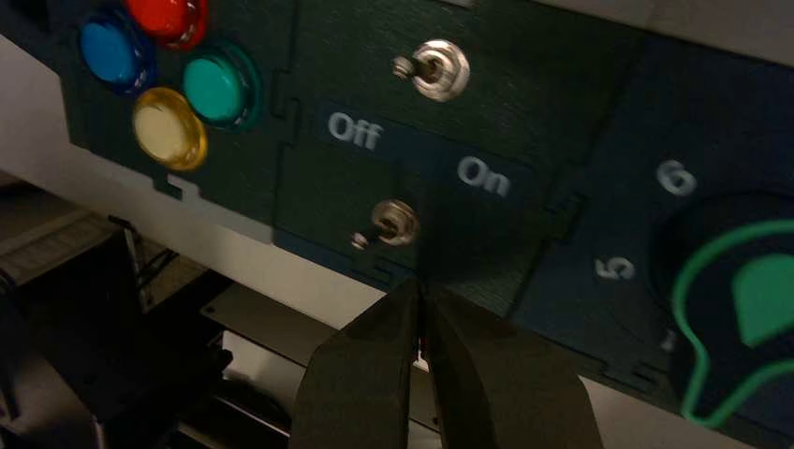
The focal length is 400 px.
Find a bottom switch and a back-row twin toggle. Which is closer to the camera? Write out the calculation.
Bottom switch: pixel (391, 225), depth ≈ 14.5 cm
Back-row twin toggle: pixel (435, 68), depth ≈ 11.8 cm
Compare the depths: 11.8 < 14.5
Closer: back-row twin toggle
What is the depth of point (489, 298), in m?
0.146
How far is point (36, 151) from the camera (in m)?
0.315
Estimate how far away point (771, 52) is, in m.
0.095
